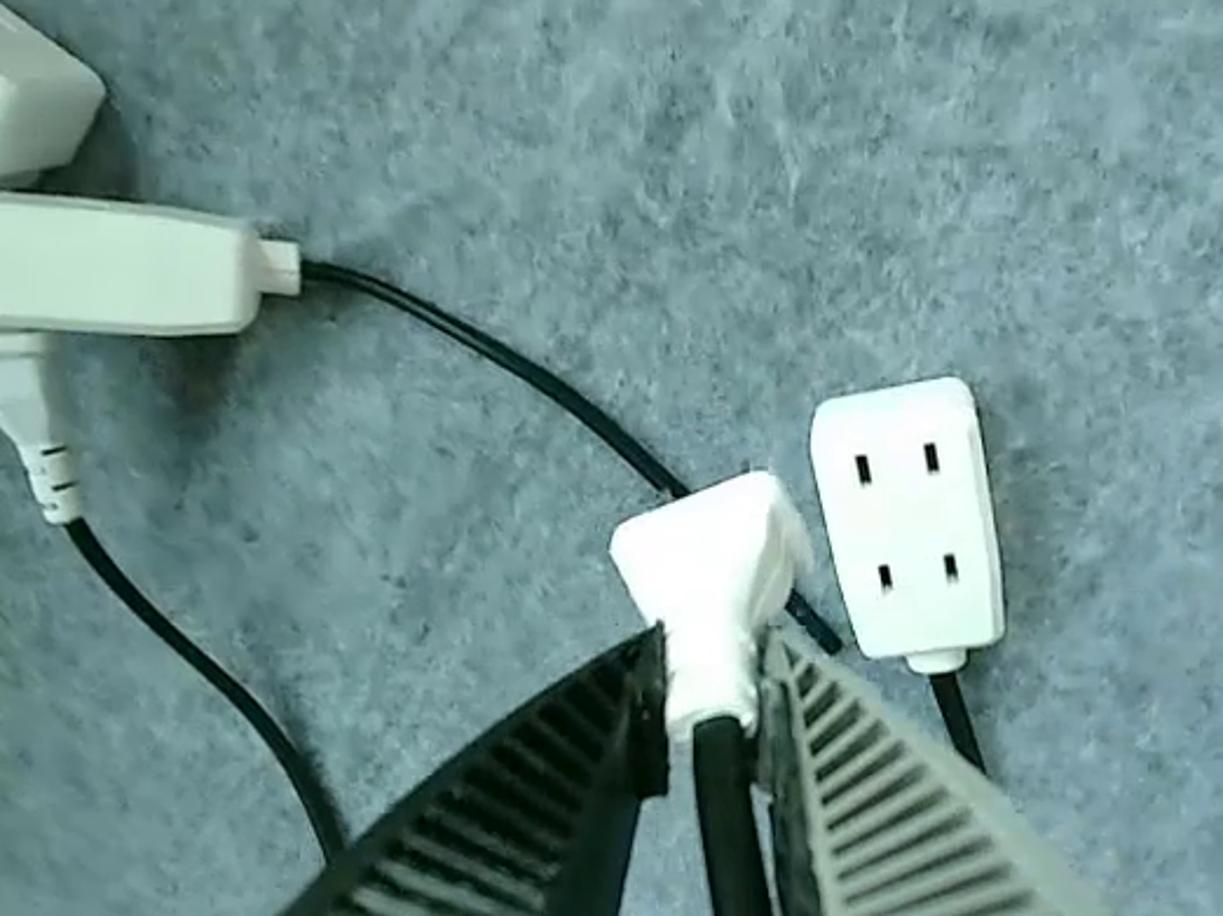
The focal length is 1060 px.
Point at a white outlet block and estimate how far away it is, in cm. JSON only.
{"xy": [907, 523], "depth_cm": 19.1}
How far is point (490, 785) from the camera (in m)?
0.10
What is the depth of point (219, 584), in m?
0.23
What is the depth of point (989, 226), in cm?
18.9
